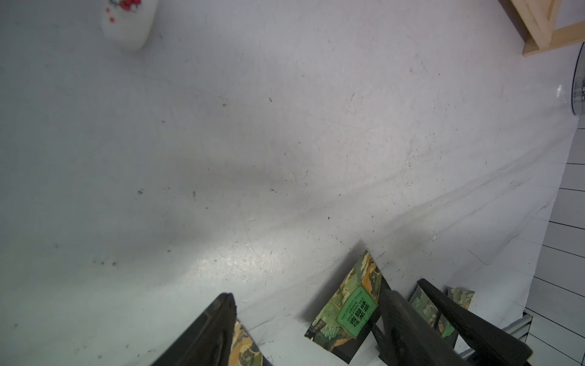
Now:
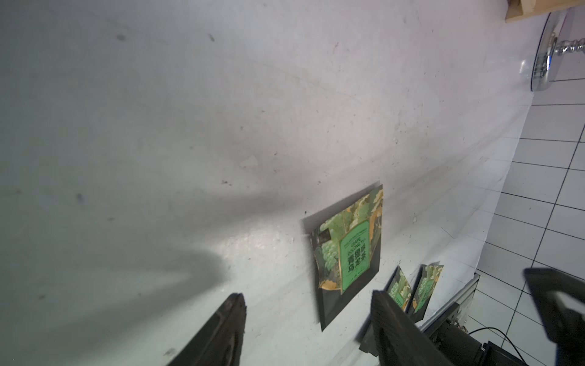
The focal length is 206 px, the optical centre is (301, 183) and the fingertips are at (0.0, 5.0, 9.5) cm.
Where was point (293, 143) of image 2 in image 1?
[319, 164]
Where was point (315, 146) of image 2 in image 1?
[336, 167]
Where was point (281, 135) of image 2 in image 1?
[311, 159]
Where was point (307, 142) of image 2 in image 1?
[330, 164]
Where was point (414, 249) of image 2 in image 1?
[436, 268]
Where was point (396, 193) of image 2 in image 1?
[411, 210]
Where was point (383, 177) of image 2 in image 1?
[397, 194]
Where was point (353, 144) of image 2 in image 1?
[368, 166]
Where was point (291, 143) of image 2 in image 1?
[318, 164]
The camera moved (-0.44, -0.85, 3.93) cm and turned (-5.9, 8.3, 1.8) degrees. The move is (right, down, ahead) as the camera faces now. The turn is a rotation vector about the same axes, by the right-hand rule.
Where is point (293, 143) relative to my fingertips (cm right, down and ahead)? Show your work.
Same point in image 1: (319, 164)
Lens distortion: small
With the camera's turn undone = (319, 164) rotated by (5.9, -8.3, -1.8) degrees = (288, 142)
Parallax in x = 288 - 293 = -5 px, too small to triangulate
Depth: about 10.9 cm
Right of the camera = (x - centre x) * depth / focal length = (293 - 301) * 10.9 / 206 = -0.4 cm
Down from the camera = (y - centre y) * depth / focal length = (143 - 183) * 10.9 / 206 = -2.1 cm
Offset = (right, down, depth) - fingertips = (-0.4, -2.1, 10.9) - (0.0, 5.0, 9.5) = (-0.4, -7.1, 1.4) cm
Between the fingers? no
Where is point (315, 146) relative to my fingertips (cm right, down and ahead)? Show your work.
Same point in image 1: (336, 167)
Lens distortion: small, but non-square pixels can throw off triangulation
Depth: about 11.9 cm
Right of the camera = (x - centre x) * depth / focal length = (315 - 301) * 11.9 / 206 = 0.8 cm
Down from the camera = (y - centre y) * depth / focal length = (146 - 183) * 11.9 / 206 = -2.1 cm
Offset = (right, down, depth) - fingertips = (0.8, -2.1, 11.9) - (0.0, 5.0, 9.5) = (0.8, -7.1, 2.4) cm
Between the fingers? no
